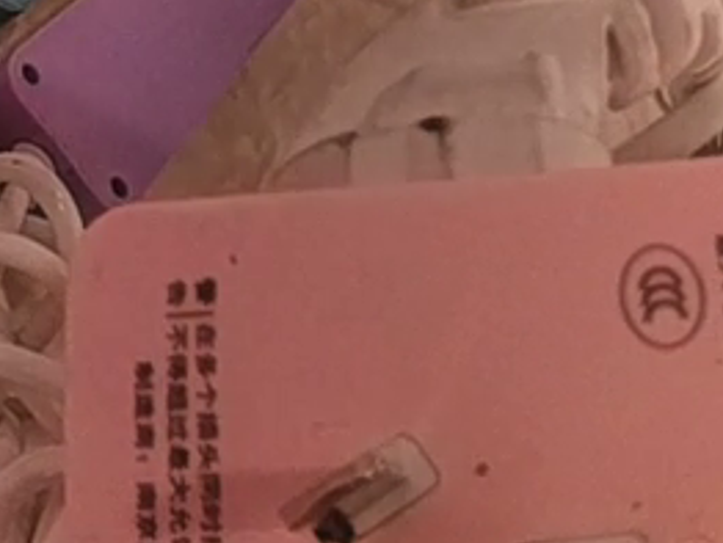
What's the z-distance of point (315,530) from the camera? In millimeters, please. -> 68 millimeters
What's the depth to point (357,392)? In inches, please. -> 2.7 inches
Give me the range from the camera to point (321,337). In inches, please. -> 2.8 inches
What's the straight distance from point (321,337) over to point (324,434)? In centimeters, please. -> 0.7 centimeters
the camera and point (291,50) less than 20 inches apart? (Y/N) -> Y
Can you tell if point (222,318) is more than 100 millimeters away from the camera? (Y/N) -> N
